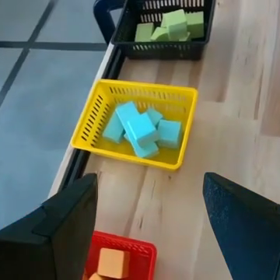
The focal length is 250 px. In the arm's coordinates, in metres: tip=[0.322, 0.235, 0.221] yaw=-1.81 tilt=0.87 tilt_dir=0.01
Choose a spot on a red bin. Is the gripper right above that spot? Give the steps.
Red bin: pixel (129, 253)
Spot straight below the gripper: (194, 242)
Gap right in the picture ≈ -0.081 m
Gap up in the picture ≈ -0.011 m
Picture right, in the arm's axes = (cos(yaw), sin(yaw)) = (cos(-1.81), sin(-1.81)) = (-0.237, -0.972)
Picture up, in the arm's axes = (-sin(yaw), cos(yaw)) = (0.972, -0.237)
Move = gap right · picture right + gap up · picture up = -0.081 · (-0.237, -0.972) + (-0.011) · (0.972, -0.237) = (0.009, 0.081) m
New position = tip + move = (0.322, 0.235) + (0.009, 0.081) = (0.331, 0.316) m
Length of the move = √(0.009² + 0.081²) = 0.081 m
Lined up (within 0.02 m)? 0.081 ≥ 0.02, so no
